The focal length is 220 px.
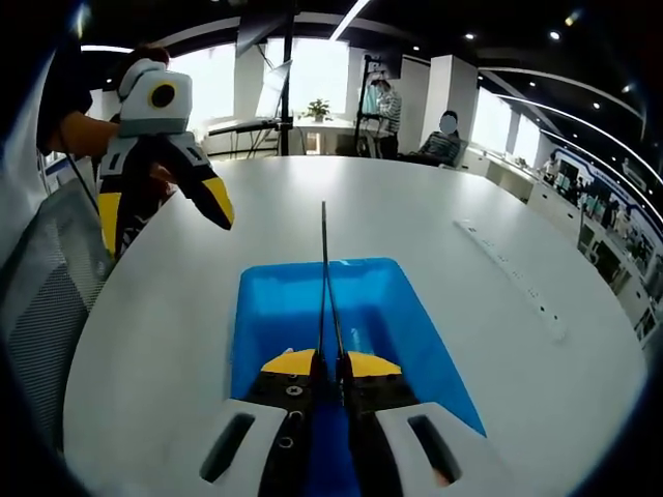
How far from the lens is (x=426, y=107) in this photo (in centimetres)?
332.2

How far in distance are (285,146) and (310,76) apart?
3.27m

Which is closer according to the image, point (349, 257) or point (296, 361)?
point (296, 361)

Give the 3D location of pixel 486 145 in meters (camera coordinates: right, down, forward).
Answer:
(3.339, -2.349, 3.471)

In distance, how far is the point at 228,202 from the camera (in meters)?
0.16

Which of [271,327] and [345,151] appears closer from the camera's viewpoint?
[271,327]

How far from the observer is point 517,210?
0.53 metres

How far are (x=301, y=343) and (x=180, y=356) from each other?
0.11m

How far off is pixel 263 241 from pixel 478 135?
501.4 centimetres

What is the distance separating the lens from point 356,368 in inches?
3.45

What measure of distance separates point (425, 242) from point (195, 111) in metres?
4.60

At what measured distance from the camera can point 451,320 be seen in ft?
0.62

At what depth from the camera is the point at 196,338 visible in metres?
0.15

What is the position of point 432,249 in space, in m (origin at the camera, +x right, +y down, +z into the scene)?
(0.141, -0.006, 0.289)

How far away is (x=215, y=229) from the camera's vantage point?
28.6cm

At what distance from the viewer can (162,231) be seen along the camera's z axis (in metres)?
0.27

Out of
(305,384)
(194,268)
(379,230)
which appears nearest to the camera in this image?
(305,384)

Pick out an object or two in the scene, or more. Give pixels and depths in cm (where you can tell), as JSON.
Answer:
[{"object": "blue container", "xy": [281, 312], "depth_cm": 17.5}, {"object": "tweezers", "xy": [324, 256]}]
